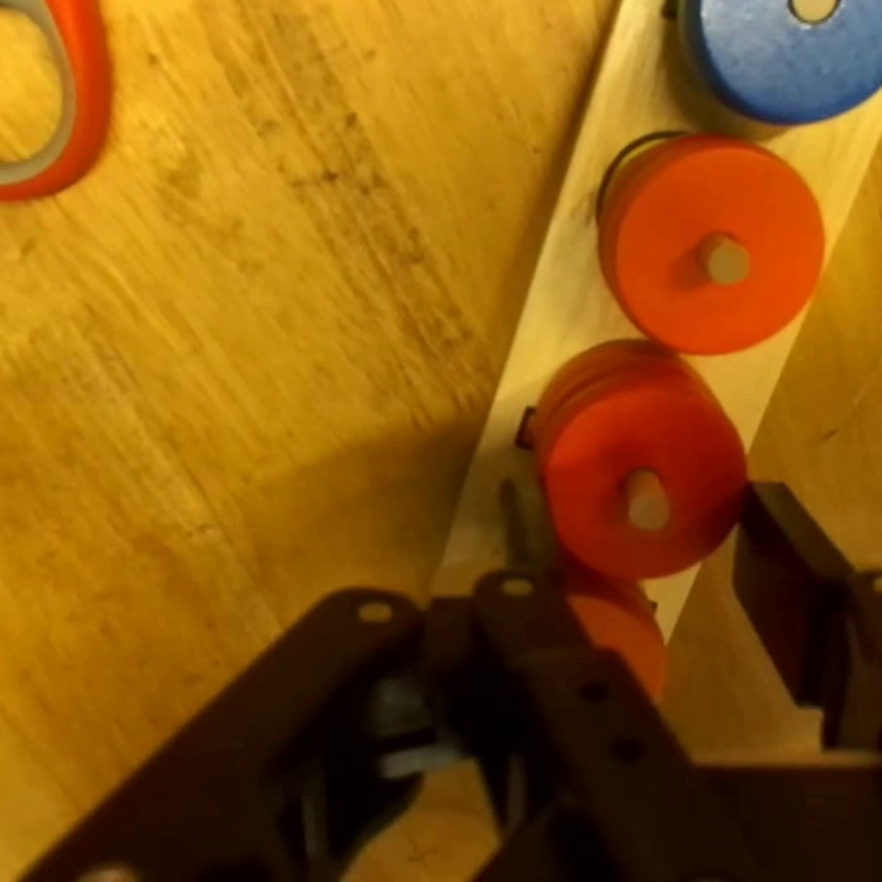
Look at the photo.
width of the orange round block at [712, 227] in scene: 3.7 centimeters.
